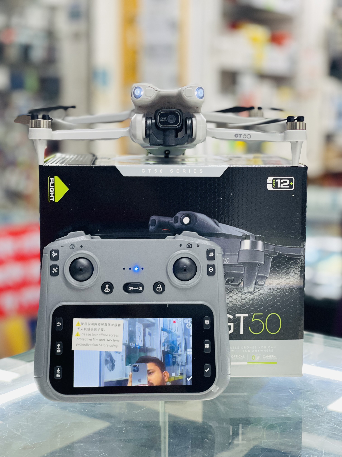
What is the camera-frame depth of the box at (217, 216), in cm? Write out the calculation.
Edges: (41, 247), (303, 247)
Physical size parallel to the image plane ~ 25.9 cm
Size in pixels = 303 - 41 = 262 px
Focal length ~ 840 px
Distance from the camera = focal length * physical size / size in pixels = 840 * 25.9 / 262 = 83.0 cm
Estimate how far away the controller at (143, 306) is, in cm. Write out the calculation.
Edges: (37, 320), (227, 320)
Physical size parallel to the image plane ~ 16.6 cm
Size in pixels = 227 - 37 = 190 px
Distance from the camera = focal length * physical size / size in pixels = 840 * 16.6 / 190 = 73.4 cm
